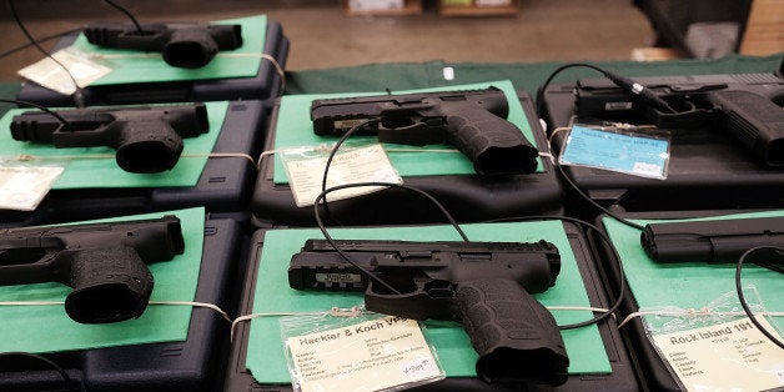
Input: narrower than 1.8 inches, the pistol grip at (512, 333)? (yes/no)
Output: no
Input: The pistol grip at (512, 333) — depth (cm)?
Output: 62.1 centimeters
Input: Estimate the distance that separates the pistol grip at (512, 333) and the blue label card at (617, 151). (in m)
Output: 0.260 meters
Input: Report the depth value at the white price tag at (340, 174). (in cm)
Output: 79.8 centimeters
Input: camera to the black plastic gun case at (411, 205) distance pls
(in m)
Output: 0.790 meters
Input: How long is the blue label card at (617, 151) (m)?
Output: 0.089 meters
